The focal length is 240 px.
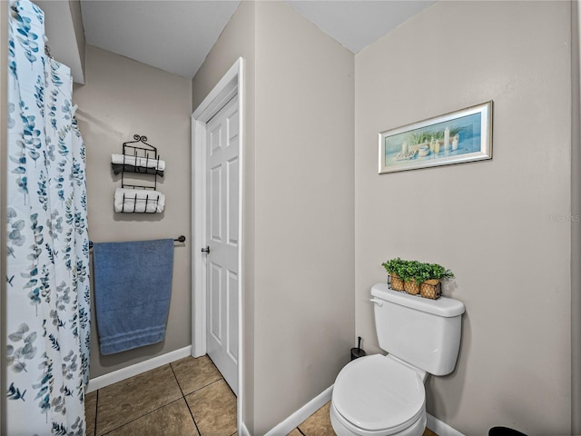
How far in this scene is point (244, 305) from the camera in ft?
4.35

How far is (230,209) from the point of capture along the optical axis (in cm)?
166

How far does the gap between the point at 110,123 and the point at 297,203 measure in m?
1.47

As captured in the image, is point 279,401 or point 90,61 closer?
point 279,401

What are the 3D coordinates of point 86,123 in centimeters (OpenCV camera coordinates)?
(-138, -64, 165)

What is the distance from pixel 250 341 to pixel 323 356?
21.3 inches

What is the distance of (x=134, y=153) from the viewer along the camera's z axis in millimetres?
1821

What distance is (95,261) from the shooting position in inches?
64.5

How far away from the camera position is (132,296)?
1.76 meters

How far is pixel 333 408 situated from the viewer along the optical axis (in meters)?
1.04

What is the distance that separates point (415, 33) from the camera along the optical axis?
1.41 m

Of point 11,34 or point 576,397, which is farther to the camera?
point 576,397

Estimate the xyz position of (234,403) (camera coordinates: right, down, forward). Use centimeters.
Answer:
(-35, 117, 154)

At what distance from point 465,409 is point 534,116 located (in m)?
1.41

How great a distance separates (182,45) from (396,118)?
4.99ft

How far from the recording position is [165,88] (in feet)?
6.42

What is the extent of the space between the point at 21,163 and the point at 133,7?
1.28m

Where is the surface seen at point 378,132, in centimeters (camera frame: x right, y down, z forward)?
(57, -56, 159)

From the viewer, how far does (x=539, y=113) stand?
102 centimetres

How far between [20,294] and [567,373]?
1.86 metres

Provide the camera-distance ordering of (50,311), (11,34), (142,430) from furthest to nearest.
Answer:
(142,430), (50,311), (11,34)

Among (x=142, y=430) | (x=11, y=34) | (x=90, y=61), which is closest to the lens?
(x=11, y=34)
